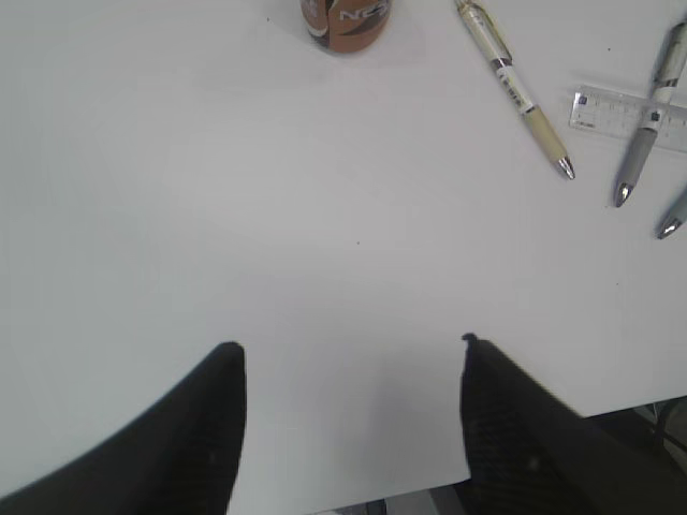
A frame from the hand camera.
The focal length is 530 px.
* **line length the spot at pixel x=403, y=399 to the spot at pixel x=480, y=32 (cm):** 25
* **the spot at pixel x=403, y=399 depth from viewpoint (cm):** 36
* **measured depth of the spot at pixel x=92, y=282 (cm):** 35
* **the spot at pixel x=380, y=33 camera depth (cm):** 36
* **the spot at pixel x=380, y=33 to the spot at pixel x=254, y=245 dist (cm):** 17
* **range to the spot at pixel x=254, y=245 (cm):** 35
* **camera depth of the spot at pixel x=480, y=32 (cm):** 35
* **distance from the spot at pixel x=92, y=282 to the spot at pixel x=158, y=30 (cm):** 17
